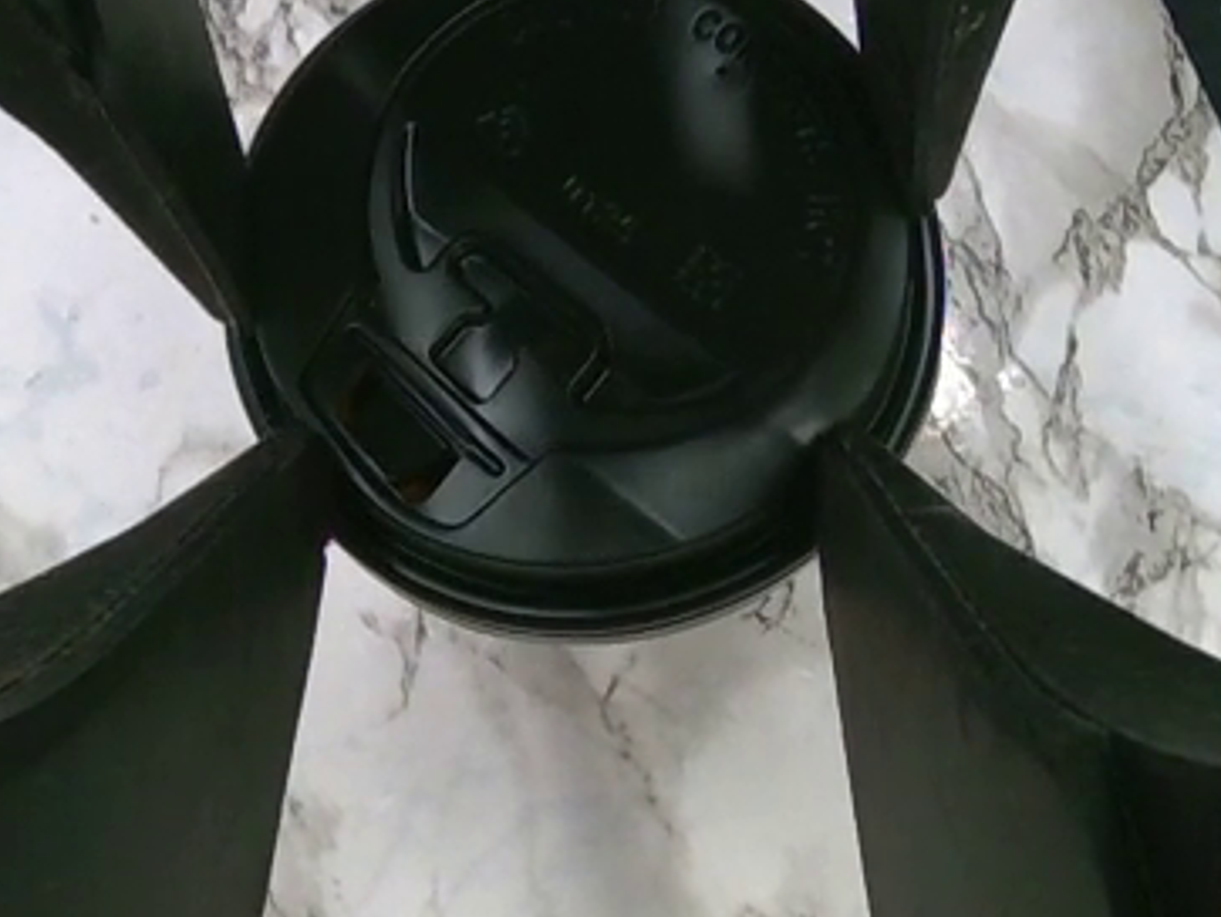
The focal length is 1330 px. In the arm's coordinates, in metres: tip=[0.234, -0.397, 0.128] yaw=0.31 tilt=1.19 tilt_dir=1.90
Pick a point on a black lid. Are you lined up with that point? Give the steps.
Black lid: pixel (591, 247)
Spot straight below the gripper: (569, 465)
Offset right in the image ~ 0.003 m
Offset up in the image ~ 0.025 m
Image right, in the arm's axes = (cos(yaw), sin(yaw)) = (cos(0.31), sin(0.31)) = (0.952, 0.305)
Image up, in the arm's axes = (-sin(yaw), cos(yaw)) = (-0.305, 0.952)
Move = offset right * image right + offset up * image up = 0.003 * (0.952, 0.305) + 0.025 * (-0.305, 0.952) = (-0.005, 0.025) m
Goal = tip + move = (0.234, -0.397) + (-0.005, 0.025) = (0.229, -0.372) m
Length of the move = sqrt((-0.005)**2 + 0.025**2) = 0.025 m
Lined up (within 0.02 m)? 0.025 >= 0.02, so no
